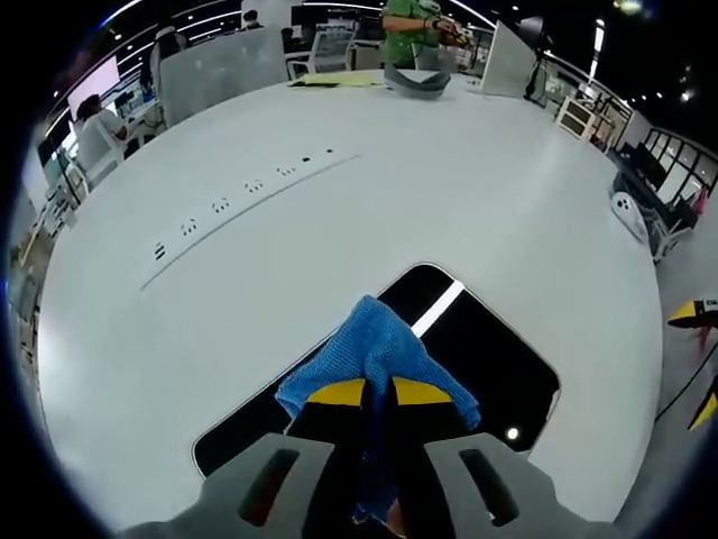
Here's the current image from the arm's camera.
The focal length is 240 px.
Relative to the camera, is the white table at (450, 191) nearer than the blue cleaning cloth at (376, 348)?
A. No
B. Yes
A.
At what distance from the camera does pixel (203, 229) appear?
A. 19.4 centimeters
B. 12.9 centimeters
A.
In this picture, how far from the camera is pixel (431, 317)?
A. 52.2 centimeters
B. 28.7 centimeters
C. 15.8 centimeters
C.
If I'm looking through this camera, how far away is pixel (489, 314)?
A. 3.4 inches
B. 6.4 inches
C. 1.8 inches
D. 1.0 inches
B.
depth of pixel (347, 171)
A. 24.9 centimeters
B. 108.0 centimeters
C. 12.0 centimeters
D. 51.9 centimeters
A.
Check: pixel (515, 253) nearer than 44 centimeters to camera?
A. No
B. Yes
B.
